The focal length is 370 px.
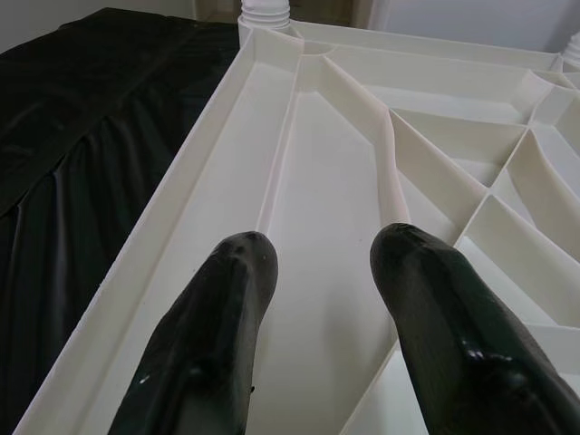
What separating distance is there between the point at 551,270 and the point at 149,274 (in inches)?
6.53

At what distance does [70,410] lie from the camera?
0.358ft

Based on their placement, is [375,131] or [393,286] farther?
[375,131]

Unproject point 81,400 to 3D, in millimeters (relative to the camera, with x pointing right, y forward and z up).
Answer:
(-65, 113, -57)

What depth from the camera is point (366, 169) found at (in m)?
0.212

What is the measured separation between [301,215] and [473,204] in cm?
8.3

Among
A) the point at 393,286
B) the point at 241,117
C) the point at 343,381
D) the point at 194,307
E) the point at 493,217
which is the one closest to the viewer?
the point at 194,307

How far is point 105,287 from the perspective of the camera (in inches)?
4.92

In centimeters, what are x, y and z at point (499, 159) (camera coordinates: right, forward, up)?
(13.1, 23.1, 3.6)

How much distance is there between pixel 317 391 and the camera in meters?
0.118

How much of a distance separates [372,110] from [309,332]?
14.8 centimetres

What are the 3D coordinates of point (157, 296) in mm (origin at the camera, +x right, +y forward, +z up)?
(-53, 144, -31)

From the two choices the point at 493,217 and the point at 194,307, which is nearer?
the point at 194,307

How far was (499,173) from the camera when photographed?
0.225 metres

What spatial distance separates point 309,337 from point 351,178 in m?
0.100

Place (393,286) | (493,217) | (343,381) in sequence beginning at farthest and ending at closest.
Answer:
(493,217) > (343,381) > (393,286)

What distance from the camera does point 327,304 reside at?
0.467ft

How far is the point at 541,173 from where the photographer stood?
19.9 cm

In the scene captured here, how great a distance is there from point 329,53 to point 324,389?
0.763 ft

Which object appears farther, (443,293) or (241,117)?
(241,117)

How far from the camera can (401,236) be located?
8.8cm

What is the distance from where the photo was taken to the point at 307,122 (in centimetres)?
24.3
